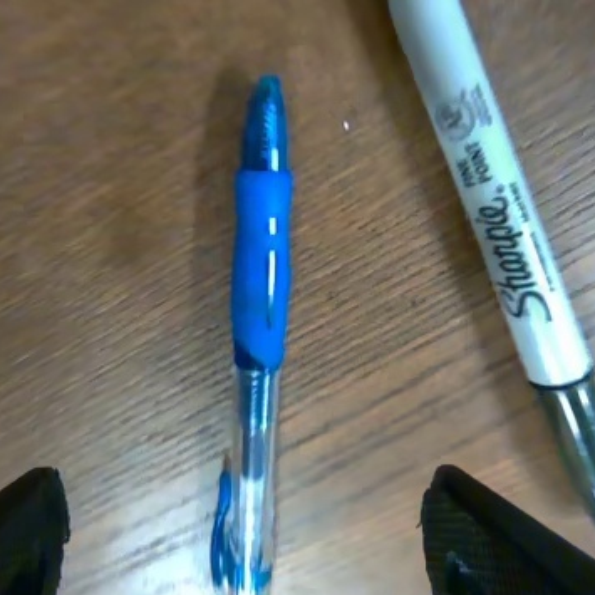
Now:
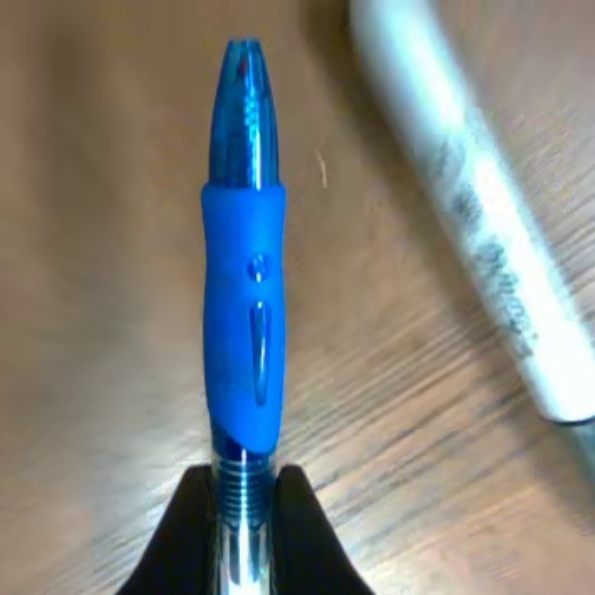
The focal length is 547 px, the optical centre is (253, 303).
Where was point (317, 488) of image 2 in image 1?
[305, 439]
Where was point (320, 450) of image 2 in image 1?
[314, 399]
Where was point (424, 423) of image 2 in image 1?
[413, 382]
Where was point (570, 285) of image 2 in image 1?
[558, 262]
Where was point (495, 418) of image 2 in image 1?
[482, 384]
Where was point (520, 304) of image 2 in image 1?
[518, 259]
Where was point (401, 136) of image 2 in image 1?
[421, 98]
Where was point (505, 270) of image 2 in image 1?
[507, 224]
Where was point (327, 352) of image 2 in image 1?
[331, 301]
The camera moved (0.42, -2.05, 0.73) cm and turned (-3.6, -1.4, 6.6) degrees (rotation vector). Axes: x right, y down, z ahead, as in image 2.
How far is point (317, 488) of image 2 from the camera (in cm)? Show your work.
Same point in image 1: (305, 439)
Lens distortion: small
Corrected for the turn = (305, 439) rotated by (3.6, 1.4, -6.6) degrees = (331, 396)
Parallax in y = 396 - 488 = -92 px
Pixels from centre = 396 - 303 = 93 px
Depth = (focal length × move down - pixels from centre × move ahead) / parallax = (547 × (-2.05) - 93 × 0.73) / (-92) = (-1121.35 - 67.89) / (-92) = -1189.24 / (-92) = 12.9 cm
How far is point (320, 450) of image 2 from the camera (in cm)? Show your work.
Same point in image 1: (314, 399)
Lens distortion: small
Corrected for the turn = (314, 399) rotated by (3.6, 1.4, -6.6) degrees = (336, 356)
Parallax in y = 356 - 450 = -94 px
Pixels from centre = 356 - 303 = 53 px
Depth = (focal length × move down - pixels from centre × move ahead) / parallax = (547 × (-2.05) - 53 × 0.73) / (-94) = (-1121.35 - 38.69) / (-94) = -1160.04 / (-94) = 12.3 cm
